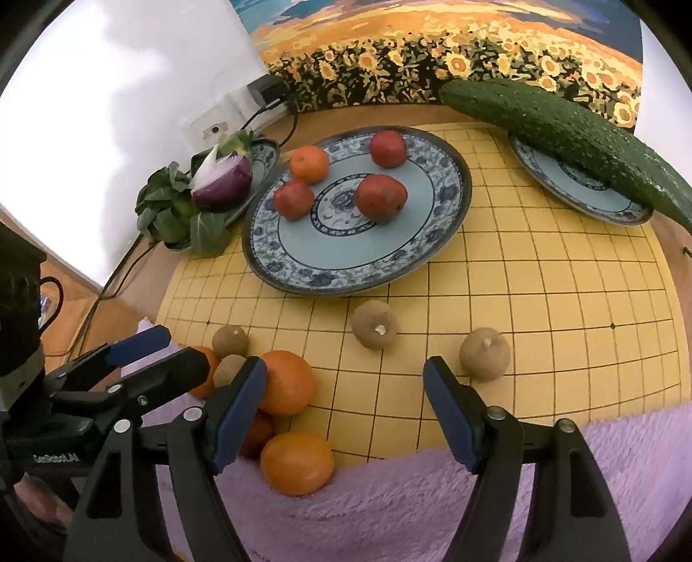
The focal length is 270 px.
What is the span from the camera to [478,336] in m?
0.11

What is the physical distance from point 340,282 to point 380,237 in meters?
0.04

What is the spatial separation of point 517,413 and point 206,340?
0.702 ft

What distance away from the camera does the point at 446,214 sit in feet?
0.50

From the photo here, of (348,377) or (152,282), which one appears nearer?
(348,377)

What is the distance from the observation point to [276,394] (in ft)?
0.38

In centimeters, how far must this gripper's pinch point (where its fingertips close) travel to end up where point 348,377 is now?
1.4

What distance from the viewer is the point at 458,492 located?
8.4 cm

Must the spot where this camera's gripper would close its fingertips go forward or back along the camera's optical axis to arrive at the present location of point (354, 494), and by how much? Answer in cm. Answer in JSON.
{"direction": "back", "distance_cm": 3.6}

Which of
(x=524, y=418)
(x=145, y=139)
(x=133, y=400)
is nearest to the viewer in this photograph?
(x=133, y=400)

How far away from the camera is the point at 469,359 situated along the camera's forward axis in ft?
0.35

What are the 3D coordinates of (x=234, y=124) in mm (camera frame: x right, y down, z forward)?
(-180, -265, 338)

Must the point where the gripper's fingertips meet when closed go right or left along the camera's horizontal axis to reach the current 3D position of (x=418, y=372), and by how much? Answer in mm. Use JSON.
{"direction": "right", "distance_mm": 35}

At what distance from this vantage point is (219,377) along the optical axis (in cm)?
13.8

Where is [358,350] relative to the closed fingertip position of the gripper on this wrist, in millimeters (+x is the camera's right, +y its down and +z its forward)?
(6, -3, 15)

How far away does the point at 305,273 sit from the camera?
17.1 centimetres

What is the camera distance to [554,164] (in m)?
0.15

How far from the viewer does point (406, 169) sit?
19.1 cm

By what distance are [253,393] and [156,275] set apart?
0.28m

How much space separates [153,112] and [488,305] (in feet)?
1.56

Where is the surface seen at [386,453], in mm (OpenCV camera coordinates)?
(20, 81, 113)

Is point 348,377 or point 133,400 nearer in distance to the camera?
point 133,400

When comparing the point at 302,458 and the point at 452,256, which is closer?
the point at 302,458

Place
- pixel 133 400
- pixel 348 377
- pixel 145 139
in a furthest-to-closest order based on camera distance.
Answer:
pixel 145 139 → pixel 348 377 → pixel 133 400

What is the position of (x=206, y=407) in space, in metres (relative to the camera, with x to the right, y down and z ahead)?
(-0.048, 0.040, 0.075)

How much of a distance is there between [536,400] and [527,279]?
0.07m

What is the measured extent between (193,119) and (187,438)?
43.3 cm
